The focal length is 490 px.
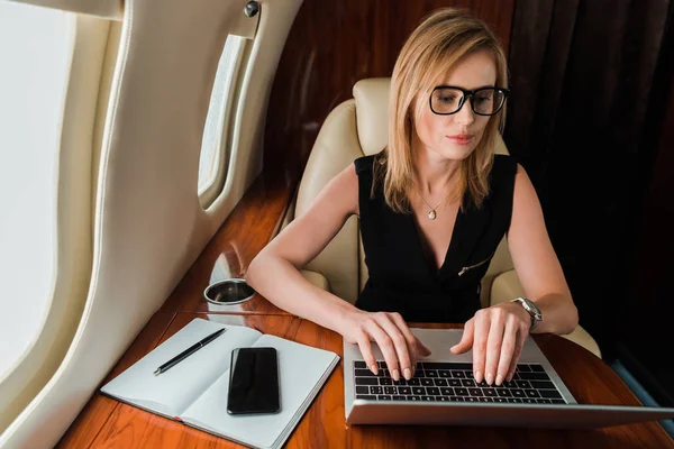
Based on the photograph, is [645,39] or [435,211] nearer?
[435,211]

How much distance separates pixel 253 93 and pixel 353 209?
775 mm

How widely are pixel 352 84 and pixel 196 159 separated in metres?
0.96

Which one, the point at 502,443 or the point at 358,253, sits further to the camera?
the point at 358,253

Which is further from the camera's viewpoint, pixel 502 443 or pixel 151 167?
pixel 151 167

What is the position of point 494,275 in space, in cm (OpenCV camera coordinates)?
(51, 17, 159)

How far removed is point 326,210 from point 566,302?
1.91 ft

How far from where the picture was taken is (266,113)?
209 centimetres

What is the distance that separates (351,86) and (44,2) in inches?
60.0

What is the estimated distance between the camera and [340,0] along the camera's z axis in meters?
1.89

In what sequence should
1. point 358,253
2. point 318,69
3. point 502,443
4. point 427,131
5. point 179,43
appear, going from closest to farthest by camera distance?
point 502,443 < point 179,43 < point 427,131 < point 358,253 < point 318,69

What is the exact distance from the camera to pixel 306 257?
46.0 inches

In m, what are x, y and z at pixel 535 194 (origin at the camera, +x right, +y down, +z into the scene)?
(0.52, -0.08, 1.27)

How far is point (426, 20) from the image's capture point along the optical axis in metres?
1.16

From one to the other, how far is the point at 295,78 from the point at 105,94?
50.7 inches

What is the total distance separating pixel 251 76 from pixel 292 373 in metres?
1.20

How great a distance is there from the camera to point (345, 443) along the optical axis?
71 cm

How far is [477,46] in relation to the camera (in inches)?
43.2

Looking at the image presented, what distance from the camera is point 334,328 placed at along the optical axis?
0.95 metres

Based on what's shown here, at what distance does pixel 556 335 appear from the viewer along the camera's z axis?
1.01 meters

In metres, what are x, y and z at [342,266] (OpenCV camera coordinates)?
(0.02, 0.14, 1.59)

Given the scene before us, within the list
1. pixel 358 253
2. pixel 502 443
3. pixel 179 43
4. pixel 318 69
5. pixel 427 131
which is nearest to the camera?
pixel 502 443

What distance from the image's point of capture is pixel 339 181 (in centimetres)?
126
